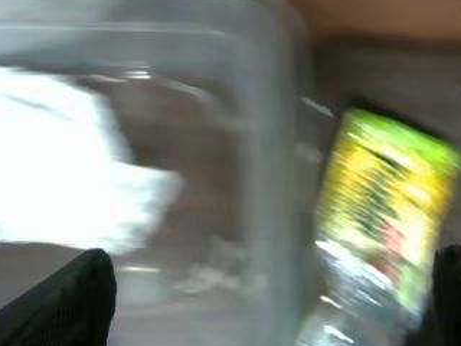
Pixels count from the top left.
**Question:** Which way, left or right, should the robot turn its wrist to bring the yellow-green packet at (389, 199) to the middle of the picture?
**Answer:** Right

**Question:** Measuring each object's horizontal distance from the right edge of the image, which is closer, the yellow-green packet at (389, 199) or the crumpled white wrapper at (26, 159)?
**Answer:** The yellow-green packet

